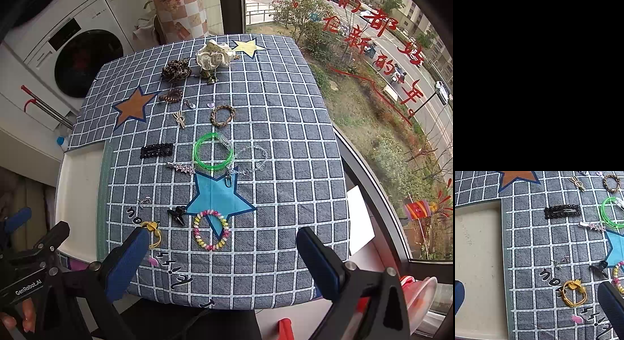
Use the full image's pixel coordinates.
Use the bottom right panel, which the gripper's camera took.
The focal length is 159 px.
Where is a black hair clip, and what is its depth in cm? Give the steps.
Position in the image: (562, 211)
Edge pixels: (544, 213), (580, 209)
Apparent size = sqrt((580 - 544)**2 + (213 - 209)**2) = 36 px
True size ~ 8.3 cm
Depth = focal length * true size / apparent size = 159 * 8.3 / 36 = 36.7 cm
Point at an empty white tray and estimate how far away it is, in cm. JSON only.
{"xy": [464, 266], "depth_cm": 32.9}
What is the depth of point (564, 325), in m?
0.272
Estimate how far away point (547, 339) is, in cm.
26.6
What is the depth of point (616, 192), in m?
0.353
